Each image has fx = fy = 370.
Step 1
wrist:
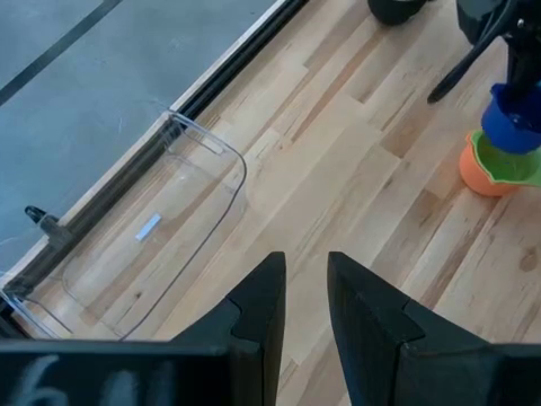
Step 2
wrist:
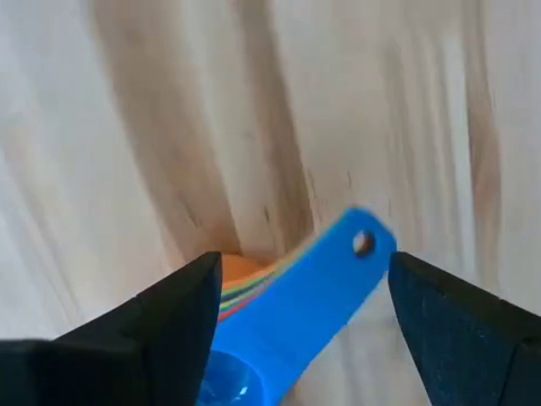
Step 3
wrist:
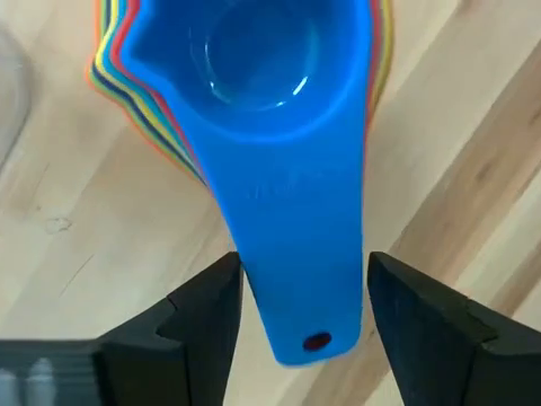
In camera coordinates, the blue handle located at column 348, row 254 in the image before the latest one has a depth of 142 millimetres.
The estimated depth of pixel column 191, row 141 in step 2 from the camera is 195 millimetres.
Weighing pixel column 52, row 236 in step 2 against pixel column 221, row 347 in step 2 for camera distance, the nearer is pixel column 221, row 347 in step 2.
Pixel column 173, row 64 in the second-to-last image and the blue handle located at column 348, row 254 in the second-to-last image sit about 127 millimetres from each other.
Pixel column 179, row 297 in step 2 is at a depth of 75 millimetres.
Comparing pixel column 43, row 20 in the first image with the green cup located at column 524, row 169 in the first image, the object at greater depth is pixel column 43, row 20 in the first image.
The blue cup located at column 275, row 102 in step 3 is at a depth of 96 millimetres.
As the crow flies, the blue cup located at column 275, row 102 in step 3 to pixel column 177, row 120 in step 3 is 26 millimetres.
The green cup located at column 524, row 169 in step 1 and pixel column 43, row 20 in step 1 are 2203 millimetres apart.
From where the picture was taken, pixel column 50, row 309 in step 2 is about 230 millimetres away.
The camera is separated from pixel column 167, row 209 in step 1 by 491 millimetres.
